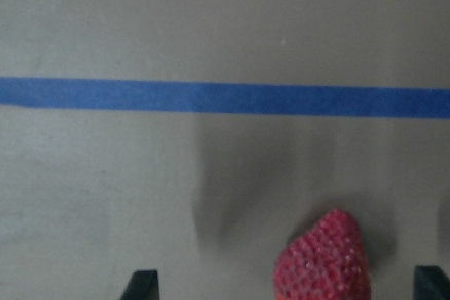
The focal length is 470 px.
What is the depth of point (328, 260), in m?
0.141
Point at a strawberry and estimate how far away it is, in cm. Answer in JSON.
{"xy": [322, 285], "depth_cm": 13.9}
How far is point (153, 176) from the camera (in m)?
0.156
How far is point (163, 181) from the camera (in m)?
0.157
